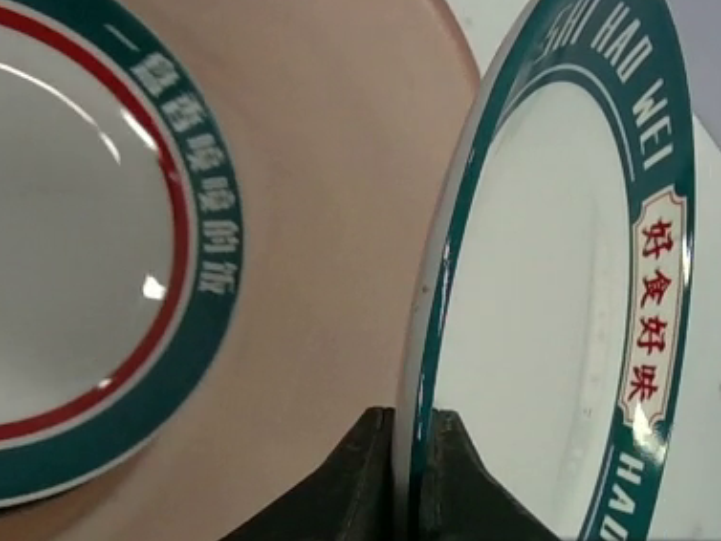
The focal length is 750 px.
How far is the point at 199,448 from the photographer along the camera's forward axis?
1.297 feet

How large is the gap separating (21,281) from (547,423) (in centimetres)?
20.5

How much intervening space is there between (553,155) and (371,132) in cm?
27.8

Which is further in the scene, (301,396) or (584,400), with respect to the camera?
(301,396)

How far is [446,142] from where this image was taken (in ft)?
1.075

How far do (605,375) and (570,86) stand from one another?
10.5 centimetres

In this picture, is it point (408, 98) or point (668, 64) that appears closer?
point (668, 64)

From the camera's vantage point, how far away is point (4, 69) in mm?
298

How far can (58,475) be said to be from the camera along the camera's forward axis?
0.276m

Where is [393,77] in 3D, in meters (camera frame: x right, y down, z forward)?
(0.015, -0.081, 0.326)

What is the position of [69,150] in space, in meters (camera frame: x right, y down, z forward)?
(-0.113, -0.046, 0.309)

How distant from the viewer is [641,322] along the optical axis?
0.255 m

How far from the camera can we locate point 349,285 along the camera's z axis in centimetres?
46.5

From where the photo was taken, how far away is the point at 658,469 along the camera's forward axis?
25.3cm

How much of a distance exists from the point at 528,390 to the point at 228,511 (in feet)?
0.733

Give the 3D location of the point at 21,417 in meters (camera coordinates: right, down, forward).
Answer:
(-0.124, 0.055, 0.284)

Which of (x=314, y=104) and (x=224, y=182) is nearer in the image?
(x=224, y=182)

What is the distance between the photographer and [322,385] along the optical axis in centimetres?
44.7

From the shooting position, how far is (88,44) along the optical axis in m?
0.302

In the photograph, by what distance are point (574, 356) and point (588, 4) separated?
115mm

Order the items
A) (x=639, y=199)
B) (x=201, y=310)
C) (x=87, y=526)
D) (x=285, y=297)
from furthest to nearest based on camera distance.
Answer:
(x=285, y=297) > (x=87, y=526) > (x=201, y=310) > (x=639, y=199)

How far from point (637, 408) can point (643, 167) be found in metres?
0.085

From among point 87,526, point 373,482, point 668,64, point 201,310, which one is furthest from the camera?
point 87,526
